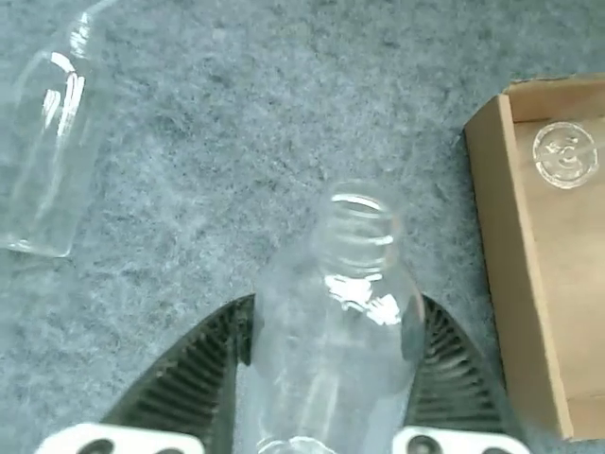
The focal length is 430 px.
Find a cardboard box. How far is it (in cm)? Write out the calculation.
Pixel: (534, 285)
Edges: (534, 79), (534, 427)
Size in the image = 427 - 79 = 348 px
True size ~ 15.8 cm
Distance = focal length * true size / size in the image = 430 * 15.8 / 348 = 19.5 cm
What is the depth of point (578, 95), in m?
0.208
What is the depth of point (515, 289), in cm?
19.8
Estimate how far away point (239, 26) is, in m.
0.231
